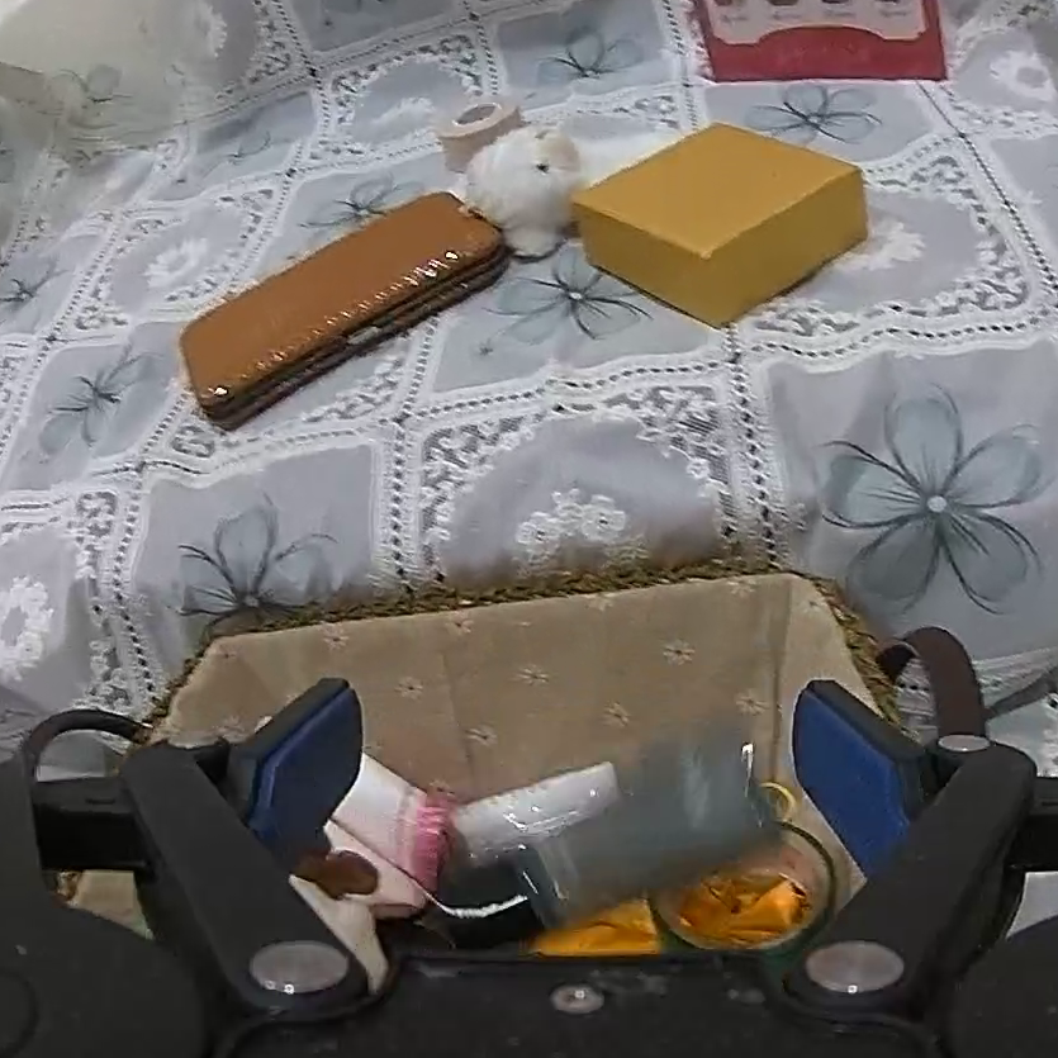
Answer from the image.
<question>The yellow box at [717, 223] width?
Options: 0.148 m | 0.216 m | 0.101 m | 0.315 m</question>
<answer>0.101 m</answer>
